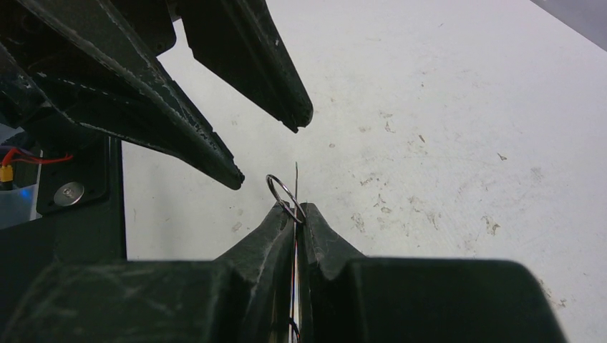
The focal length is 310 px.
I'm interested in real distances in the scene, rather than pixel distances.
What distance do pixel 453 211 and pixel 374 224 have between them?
0.086 meters

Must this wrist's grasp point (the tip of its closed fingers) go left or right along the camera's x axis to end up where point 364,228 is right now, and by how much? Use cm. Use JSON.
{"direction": "right", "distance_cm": 6.6}

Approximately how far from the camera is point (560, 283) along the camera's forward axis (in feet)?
0.913

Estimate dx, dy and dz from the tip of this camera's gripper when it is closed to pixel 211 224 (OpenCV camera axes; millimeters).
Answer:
(-88, 37, 167)

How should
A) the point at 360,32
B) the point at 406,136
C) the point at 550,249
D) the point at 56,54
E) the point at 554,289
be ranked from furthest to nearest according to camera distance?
the point at 360,32
the point at 406,136
the point at 550,249
the point at 554,289
the point at 56,54

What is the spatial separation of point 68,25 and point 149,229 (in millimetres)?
272

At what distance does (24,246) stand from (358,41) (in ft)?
1.619

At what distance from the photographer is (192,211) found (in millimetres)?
324

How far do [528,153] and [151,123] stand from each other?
0.406 m

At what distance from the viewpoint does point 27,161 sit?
34.6 cm

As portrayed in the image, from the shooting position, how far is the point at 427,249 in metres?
0.298

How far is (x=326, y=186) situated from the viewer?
0.340 meters

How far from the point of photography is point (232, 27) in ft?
0.377

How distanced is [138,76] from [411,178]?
0.309 m

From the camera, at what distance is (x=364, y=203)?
327mm

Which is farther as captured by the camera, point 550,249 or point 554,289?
point 550,249

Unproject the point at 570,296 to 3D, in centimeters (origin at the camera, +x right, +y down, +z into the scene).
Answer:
(23.8, 11.2, 27.2)

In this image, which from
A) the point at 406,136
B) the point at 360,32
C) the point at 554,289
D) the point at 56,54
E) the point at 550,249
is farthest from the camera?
the point at 360,32

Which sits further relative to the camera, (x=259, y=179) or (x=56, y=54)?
(x=259, y=179)

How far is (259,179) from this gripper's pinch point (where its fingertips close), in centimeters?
20.2

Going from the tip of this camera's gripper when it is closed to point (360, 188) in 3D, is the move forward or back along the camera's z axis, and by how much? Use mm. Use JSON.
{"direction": "forward", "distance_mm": 189}

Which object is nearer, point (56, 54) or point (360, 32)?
point (56, 54)

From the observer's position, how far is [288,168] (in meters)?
0.354

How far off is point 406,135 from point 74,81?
34.1cm

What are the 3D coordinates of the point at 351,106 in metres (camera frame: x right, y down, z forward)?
(0.065, -0.084, 0.407)

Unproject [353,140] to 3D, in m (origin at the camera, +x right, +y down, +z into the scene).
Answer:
(0.063, -0.037, 0.376)

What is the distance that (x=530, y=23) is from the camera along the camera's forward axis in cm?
51.0
